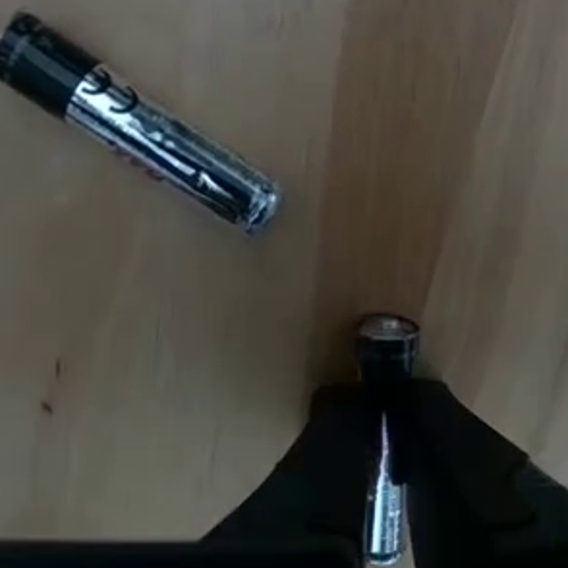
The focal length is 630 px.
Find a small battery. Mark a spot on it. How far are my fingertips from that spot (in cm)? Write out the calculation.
Where the fingertips would meet: pixel (369, 406), depth ≈ 10.9 cm
Small battery: pixel (56, 74), depth ≈ 8.1 cm
Ahead = object depth - fingertip depth = 8.1 - 10.9 = -2.8 cm
Right of the fingertips ≈ -4.3 cm
Down from the fingertips ≈ -4.8 cm
Straight-line distance = √(ahead² + right² + down²) = √((-2.8)² + (-4.3)² + (-4.8)²) = 7.0 cm
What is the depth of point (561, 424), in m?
0.10
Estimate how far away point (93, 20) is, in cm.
8.5
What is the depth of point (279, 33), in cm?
8.6
